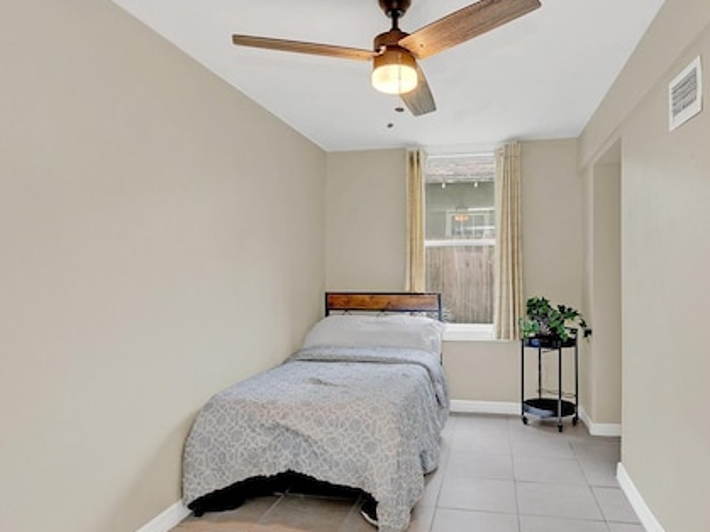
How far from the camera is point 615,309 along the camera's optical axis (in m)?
3.85

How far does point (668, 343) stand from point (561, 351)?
2.34 m

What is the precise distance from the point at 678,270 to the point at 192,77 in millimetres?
2645

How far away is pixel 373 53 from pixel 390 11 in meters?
0.19

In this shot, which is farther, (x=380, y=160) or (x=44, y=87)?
(x=380, y=160)

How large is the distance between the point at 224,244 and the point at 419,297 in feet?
7.01

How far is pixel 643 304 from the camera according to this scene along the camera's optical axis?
2.47 metres

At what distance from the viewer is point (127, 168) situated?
235cm

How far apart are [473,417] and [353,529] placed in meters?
2.15

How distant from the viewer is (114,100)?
89.5 inches

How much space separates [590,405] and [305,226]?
113 inches

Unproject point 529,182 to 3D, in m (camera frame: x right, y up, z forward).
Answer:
(1.64, 0.78, 4.49)

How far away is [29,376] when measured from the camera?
187cm

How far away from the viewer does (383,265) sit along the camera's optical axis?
4846mm

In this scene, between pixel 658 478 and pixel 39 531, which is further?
pixel 658 478

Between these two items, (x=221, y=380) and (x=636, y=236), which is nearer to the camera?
(x=636, y=236)

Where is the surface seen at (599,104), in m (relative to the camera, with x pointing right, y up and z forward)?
(1.76, 1.16, 3.43)

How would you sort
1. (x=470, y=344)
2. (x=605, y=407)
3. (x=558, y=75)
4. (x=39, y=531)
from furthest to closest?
(x=470, y=344), (x=605, y=407), (x=558, y=75), (x=39, y=531)

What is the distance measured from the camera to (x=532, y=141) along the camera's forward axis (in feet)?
14.7

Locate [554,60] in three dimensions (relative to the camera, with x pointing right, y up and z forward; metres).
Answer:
(1.15, 1.18, 2.75)

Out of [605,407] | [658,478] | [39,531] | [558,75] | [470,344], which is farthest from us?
[470,344]

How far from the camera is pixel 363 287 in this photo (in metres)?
4.90

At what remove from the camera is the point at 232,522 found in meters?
2.68
